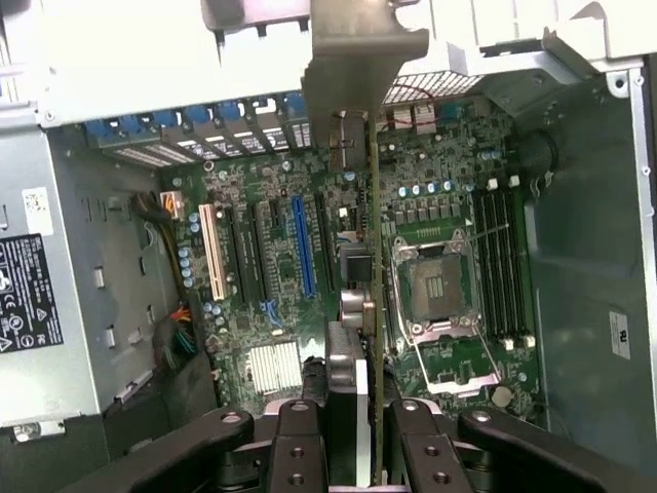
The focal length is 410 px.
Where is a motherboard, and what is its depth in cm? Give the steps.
Location: (274, 230)
Opposite edges: (201, 299), (526, 252)
Apparent size = sqrt((526 - 201)**2 + (299 - 252)**2) = 328 px
Real size ~ 30.6 cm
Depth = focal length * real size / apparent size = 410 * 30.6 / 328 = 38.2 cm
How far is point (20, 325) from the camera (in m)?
0.23
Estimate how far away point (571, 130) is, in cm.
28.5
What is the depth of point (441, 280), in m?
0.38
